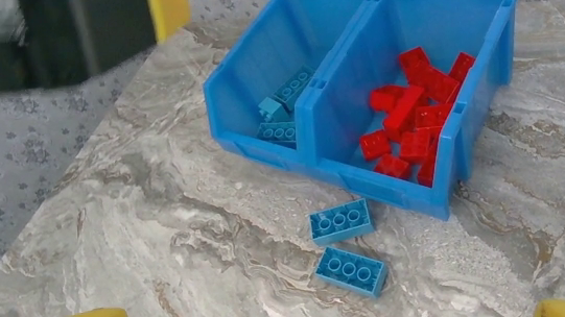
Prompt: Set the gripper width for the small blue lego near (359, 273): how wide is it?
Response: Maybe 34 millimeters.

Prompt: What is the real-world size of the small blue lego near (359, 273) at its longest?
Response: About 68 millimeters, I think.

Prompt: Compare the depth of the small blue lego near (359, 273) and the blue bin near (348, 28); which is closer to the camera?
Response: It looks like the small blue lego is nearer.

